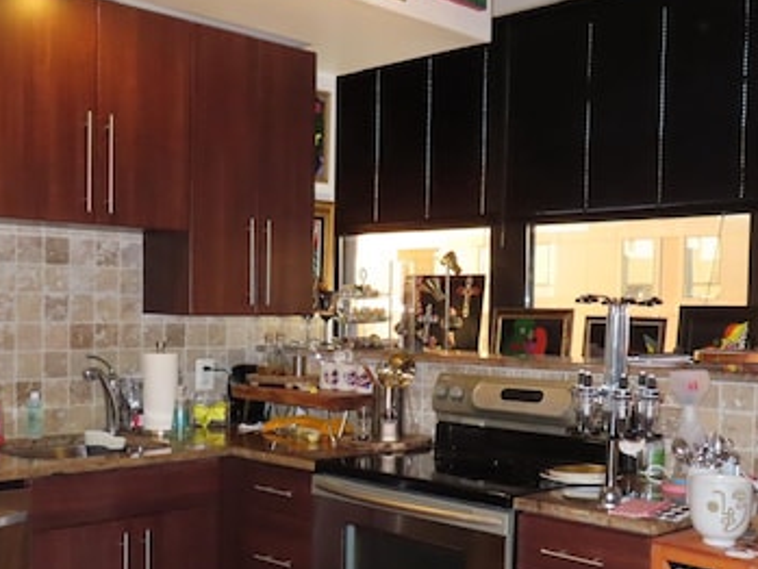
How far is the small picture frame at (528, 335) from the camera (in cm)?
429.3
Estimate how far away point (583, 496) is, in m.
2.521
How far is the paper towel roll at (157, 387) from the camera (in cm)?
360.2
